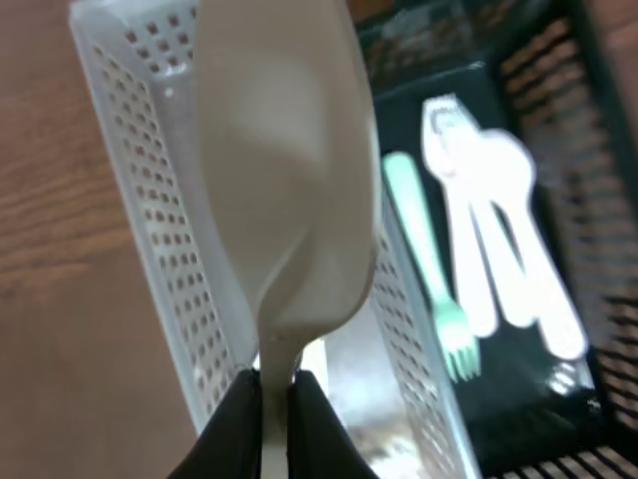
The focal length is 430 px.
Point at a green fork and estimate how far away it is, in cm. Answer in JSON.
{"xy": [457, 339], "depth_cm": 28.4}
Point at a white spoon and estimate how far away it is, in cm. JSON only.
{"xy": [508, 172], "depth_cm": 27.6}
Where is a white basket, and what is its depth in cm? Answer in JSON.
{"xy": [132, 33], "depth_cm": 24.8}
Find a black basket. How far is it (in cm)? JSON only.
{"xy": [508, 52], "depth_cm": 26.4}
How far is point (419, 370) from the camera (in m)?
0.233
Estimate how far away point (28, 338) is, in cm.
31.1
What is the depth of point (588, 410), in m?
0.286
